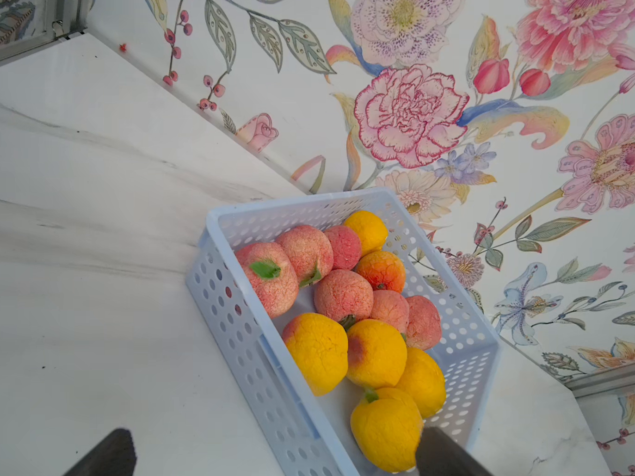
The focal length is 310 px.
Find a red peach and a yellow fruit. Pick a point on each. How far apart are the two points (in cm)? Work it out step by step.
Red peach: pixel (264, 261), depth: about 25.5 cm
Yellow fruit: pixel (385, 421), depth: about 25.6 cm
Gap in the image plane: about 15.8 cm
Depth gap = 25.6 - 25.5 = 0.1 cm
Total distance = sqrt(gap in the image plane^2 + depth gap^2) = sqrt(15.8^2 + 0.1^2) = 15.8 cm
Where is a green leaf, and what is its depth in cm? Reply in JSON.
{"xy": [551, 230], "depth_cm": 52.7}
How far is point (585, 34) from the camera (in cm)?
35.7
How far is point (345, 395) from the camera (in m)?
0.31
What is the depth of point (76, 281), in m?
0.23
